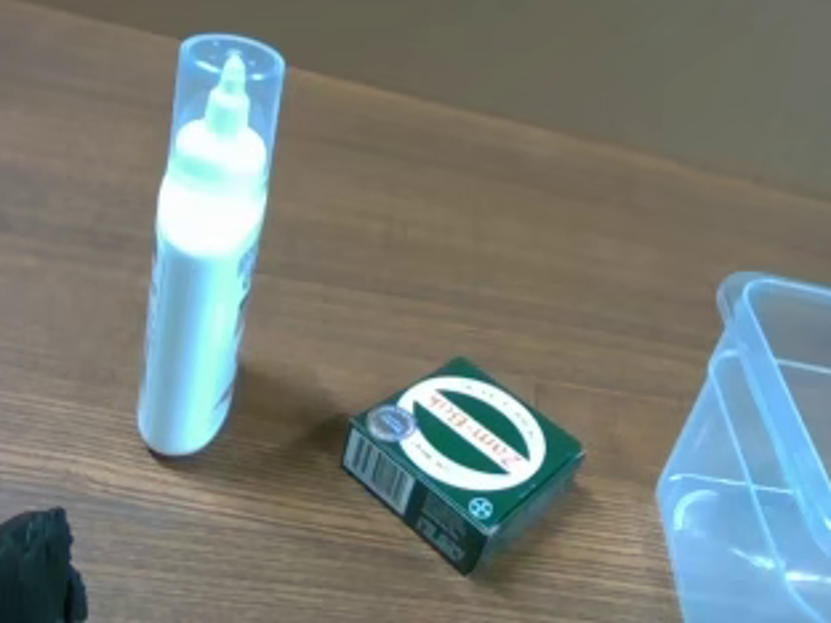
Query: Would a ruler show the small green box as wider than 100 millimeters? Write 1 for yes and 0 for no.
Result: 0
Query: Checking: how far is the small green box from my camera right now? I need it in millimeters.
Result: 298 millimeters
